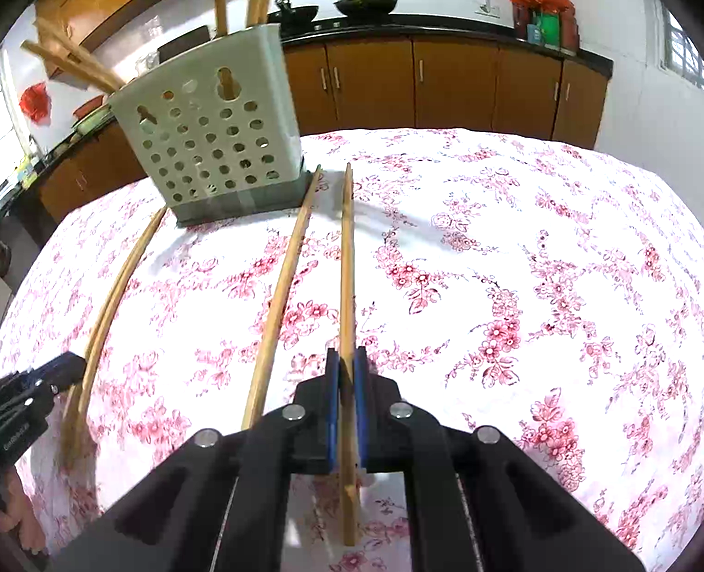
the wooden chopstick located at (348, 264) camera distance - 172 millimetres
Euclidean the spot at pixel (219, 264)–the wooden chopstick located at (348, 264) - 95 millimetres
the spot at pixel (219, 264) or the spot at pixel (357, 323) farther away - the spot at pixel (219, 264)
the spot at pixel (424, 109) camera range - 1142 millimetres
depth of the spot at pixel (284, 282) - 165 millimetres
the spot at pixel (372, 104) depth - 1141 millimetres
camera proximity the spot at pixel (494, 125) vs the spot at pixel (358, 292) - the spot at pixel (358, 292)
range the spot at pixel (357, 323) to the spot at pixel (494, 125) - 1514 millimetres
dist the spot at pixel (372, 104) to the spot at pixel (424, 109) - 248 millimetres
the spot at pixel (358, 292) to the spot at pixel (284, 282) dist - 44 millimetres
